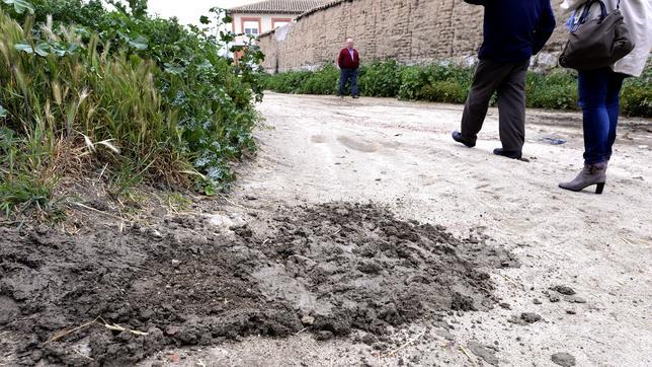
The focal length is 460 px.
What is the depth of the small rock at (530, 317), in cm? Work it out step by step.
Opposite edges: (520, 318), (541, 318)
True span: about 7.3 cm
Apparent span = 541 - 520 = 21 px
Depth = focal length * true span / apparent span = 460 * 7.3 / 21 = 159.9 cm
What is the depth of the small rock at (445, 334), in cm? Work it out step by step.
Opposite edges: (435, 330), (454, 338)
True span: about 6.4 cm
Apparent span = sqrt((454 - 435)^2 + (338 - 330)^2) = 21 px
Depth = focal length * true span / apparent span = 460 * 6.4 / 21 = 140.2 cm
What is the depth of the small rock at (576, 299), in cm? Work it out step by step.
Opposite edges: (564, 298), (585, 300)
True span: about 8.0 cm
Apparent span = sqrt((585 - 564)^2 + (300 - 298)^2) = 21 px
Depth = focal length * true span / apparent span = 460 * 8.0 / 21 = 175.2 cm
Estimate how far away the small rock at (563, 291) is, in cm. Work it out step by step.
Opposite edges: (552, 287), (575, 293)
True span: about 9.3 cm
Apparent span = sqrt((575 - 552)^2 + (293 - 287)^2) = 24 px
Depth = focal length * true span / apparent span = 460 * 9.3 / 24 = 178.2 cm
